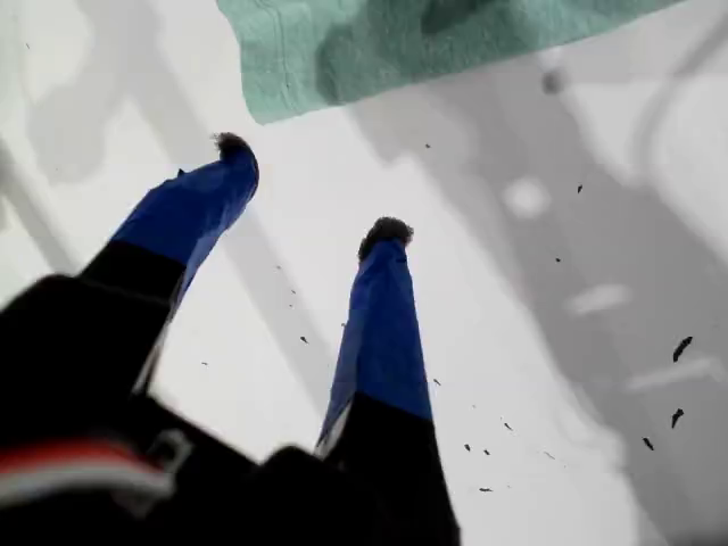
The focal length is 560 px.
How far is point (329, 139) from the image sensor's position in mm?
220

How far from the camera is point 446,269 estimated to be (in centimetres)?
22.9

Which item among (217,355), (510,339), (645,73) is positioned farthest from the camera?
(217,355)

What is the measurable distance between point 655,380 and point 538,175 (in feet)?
0.305

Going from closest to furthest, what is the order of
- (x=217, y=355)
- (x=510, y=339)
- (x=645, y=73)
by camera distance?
1. (x=645, y=73)
2. (x=510, y=339)
3. (x=217, y=355)

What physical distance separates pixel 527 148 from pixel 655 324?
3.14 inches

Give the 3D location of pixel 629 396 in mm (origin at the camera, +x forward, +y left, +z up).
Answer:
(223, -107, -49)

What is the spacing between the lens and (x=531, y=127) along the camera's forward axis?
185mm

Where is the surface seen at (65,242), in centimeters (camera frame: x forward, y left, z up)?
(34.0, 17.9, 1.8)

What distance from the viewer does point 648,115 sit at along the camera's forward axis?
0.168 metres

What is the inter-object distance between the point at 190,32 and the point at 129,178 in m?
0.093

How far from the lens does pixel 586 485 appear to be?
25.8cm

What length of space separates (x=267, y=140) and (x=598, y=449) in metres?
0.194

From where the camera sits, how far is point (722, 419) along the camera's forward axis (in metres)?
0.210

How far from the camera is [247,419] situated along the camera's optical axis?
0.355m

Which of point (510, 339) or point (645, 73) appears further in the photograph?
point (510, 339)

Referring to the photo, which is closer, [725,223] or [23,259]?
[725,223]

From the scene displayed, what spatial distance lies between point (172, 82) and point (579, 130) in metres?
0.167

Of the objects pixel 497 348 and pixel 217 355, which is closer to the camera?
pixel 497 348

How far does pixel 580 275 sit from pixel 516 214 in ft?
0.107

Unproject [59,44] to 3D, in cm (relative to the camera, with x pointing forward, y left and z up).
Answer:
(25.8, 13.8, 10.5)

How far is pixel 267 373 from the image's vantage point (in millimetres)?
320

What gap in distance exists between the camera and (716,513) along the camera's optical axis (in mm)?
234
